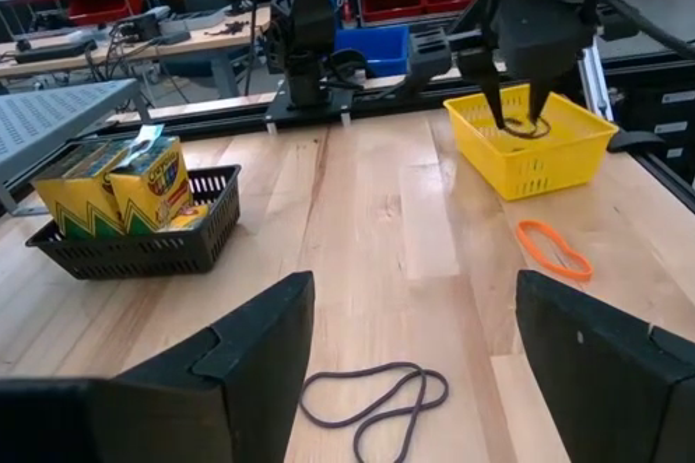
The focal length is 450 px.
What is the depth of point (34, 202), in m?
0.557
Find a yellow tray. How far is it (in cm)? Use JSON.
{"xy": [530, 168], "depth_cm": 40.4}
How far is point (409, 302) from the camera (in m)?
0.330
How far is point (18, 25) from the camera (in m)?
3.731
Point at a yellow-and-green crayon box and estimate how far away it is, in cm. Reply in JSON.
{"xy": [73, 188], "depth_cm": 35.6}
